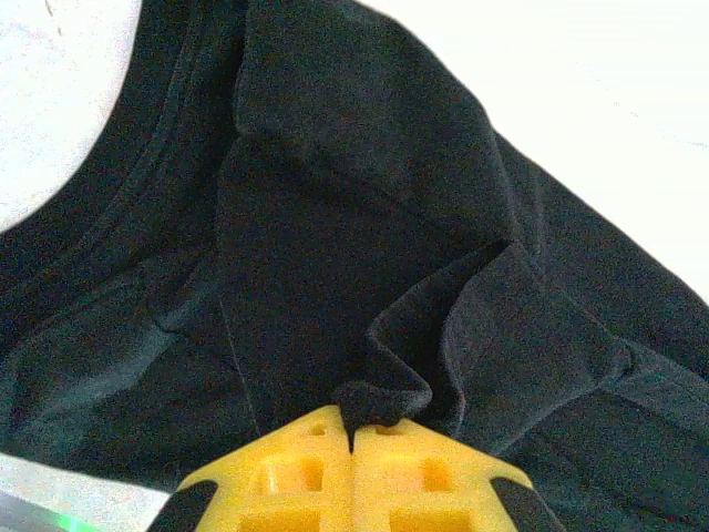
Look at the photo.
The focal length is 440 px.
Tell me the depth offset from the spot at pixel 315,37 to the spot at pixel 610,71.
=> 7.1 centimeters
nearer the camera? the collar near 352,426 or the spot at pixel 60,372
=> the collar near 352,426
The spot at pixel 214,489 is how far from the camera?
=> 6.0 centimeters
